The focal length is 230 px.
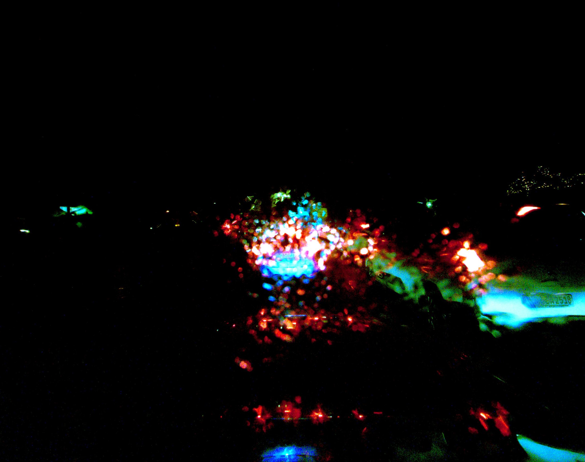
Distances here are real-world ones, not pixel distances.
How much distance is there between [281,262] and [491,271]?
411 cm

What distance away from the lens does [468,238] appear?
2656 millimetres

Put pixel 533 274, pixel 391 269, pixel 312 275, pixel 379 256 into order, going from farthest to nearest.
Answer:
1. pixel 312 275
2. pixel 379 256
3. pixel 391 269
4. pixel 533 274

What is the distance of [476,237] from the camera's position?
264 centimetres

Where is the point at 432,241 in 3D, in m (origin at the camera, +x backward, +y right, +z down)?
(-3.14, 1.98, 0.15)

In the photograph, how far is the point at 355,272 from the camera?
25.9 ft

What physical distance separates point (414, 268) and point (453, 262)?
878 millimetres

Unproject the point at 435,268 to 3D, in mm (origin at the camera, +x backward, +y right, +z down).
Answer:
(-3076, 1993, 512)

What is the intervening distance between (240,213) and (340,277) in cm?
5901

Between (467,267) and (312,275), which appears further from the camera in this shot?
(312,275)

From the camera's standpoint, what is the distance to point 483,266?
8.43ft

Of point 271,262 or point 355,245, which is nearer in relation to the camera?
point 271,262

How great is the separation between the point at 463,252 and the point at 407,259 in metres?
1.28

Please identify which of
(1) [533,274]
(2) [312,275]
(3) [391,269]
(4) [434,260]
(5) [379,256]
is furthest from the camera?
(2) [312,275]

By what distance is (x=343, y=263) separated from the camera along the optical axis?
9.98 metres

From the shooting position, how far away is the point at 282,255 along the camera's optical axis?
225 inches

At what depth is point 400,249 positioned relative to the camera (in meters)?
4.20

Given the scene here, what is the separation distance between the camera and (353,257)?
9888 millimetres

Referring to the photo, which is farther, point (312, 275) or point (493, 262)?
point (312, 275)

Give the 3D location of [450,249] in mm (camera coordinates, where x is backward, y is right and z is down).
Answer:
(-2802, 2014, 232)

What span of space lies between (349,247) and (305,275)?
15.3ft

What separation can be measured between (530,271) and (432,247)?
1.03 m

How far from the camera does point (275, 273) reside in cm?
567
